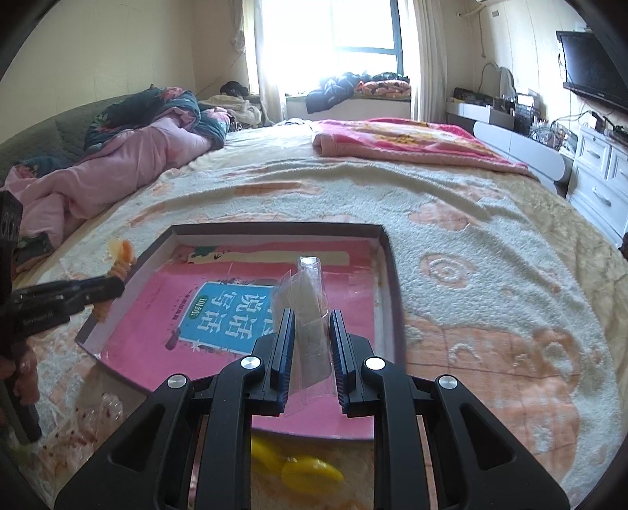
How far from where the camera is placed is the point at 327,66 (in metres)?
2.281

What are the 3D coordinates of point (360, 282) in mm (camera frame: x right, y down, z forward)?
(52, 26, 251)

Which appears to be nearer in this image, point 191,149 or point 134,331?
point 134,331

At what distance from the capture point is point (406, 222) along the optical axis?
0.342m

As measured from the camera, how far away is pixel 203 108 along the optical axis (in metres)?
1.565

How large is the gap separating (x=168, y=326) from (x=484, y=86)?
3.244m

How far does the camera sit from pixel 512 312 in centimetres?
18.1

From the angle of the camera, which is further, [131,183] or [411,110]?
[411,110]

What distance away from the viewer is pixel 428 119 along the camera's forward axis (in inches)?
82.22

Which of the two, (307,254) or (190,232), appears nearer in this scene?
(307,254)

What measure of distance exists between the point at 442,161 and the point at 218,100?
85.38 inches

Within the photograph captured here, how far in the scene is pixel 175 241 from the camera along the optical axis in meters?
0.327

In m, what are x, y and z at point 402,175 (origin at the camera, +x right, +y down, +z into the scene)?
(0.187, -0.169, 0.453)

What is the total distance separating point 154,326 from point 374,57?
3.491 m

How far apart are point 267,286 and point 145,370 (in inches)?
6.23

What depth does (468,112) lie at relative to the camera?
1.641 metres

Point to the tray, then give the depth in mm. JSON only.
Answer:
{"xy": [389, 251], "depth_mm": 234}

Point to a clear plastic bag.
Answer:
[308, 310]

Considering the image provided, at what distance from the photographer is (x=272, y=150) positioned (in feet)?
2.606
